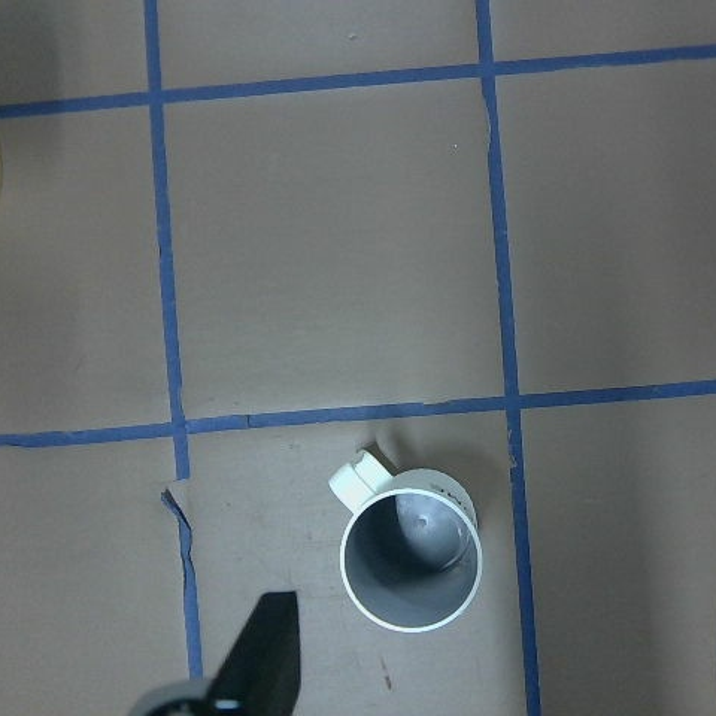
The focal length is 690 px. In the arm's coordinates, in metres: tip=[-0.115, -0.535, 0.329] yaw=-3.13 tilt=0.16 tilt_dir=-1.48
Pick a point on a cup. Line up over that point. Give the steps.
Cup: at (412, 558)
Where the gripper would land: (480, 462)
Offset right in the picture ≈ -0.050 m
Offset up in the picture ≈ -0.068 m
Picture right, in the arm's axes = (cos(yaw), sin(yaw)) = (cos(-3.13), sin(-3.13)) = (-1.000, -0.012)
Picture up, in the arm's axes = (-sin(yaw), cos(yaw)) = (0.012, -1.000)
Move = offset right × picture right + offset up × picture up = -0.050 × (-1.000, -0.012) + (-0.068) × (0.012, -1.000) = (0.049, 0.069) m
Target = tip + move = (-0.115, -0.535) + (0.049, 0.069) = (-0.066, -0.466) m
Length of the move = √(0.049² + 0.069²) = 0.085 m
Already lined up (within 0.02 m)? 0.085 ≥ 0.02, so no
